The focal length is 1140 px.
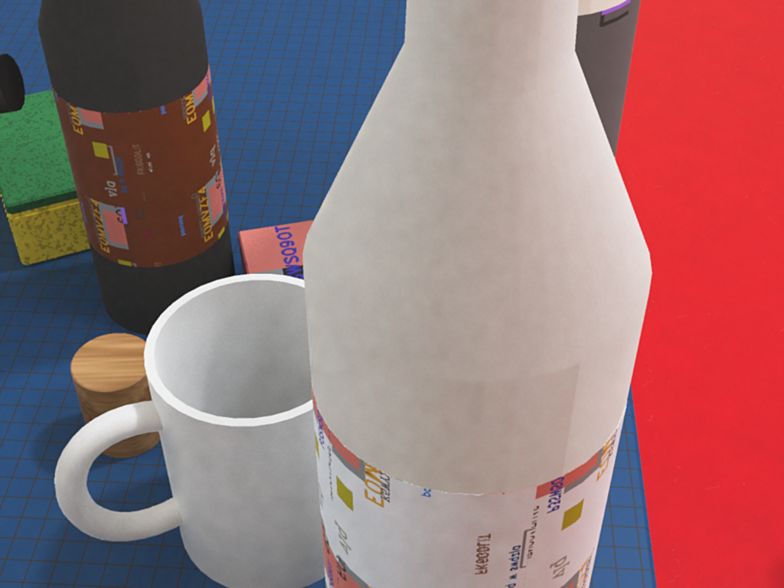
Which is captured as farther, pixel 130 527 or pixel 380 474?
pixel 130 527

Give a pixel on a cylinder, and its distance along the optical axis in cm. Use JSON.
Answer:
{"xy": [113, 384], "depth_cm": 42.1}

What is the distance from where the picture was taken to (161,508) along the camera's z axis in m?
0.40

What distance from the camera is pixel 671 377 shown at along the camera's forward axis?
1.69 metres

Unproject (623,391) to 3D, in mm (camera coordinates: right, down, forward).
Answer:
(51, 22, 251)

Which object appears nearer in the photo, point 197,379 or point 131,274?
point 197,379

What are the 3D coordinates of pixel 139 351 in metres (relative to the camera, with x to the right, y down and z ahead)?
(-0.096, 0.022, 0.433)

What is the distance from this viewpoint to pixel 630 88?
2.27 meters

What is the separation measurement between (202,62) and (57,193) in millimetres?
119

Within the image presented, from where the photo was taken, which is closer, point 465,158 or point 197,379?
point 465,158

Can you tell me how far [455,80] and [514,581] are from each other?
128 millimetres

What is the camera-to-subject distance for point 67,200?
0.52 m

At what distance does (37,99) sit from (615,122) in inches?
11.42

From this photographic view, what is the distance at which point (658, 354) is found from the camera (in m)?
1.73

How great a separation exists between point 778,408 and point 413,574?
148.6 centimetres

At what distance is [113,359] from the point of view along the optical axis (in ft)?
1.41

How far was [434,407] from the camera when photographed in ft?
0.75

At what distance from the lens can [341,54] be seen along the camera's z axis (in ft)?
2.19
